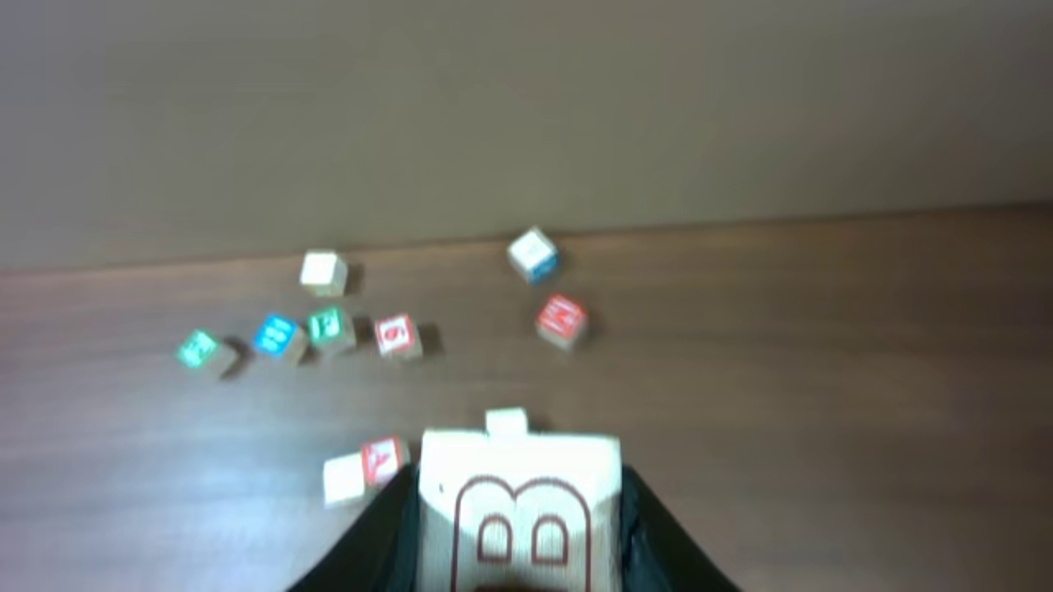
I'm wondering whether the pale wooden cube at <323, 272> is less wide than 0.9 inches.
Options: Yes | No
No
The green-edged cube at <331, 329> — how wide is it in reality?
Options: 1.9 inches | 1.3 inches | 2.8 inches
1.3 inches
Estimate the camera's range to the pale wooden cube at <323, 272>.
Options: 19.1 inches | 9.5 inches | 38.7 inches
19.1 inches
I'm about to grab the red-faced cube at <397, 334>. How wide is it?
Options: 2.2 inches | 3.7 inches | 1.4 inches | 0.8 inches
1.4 inches
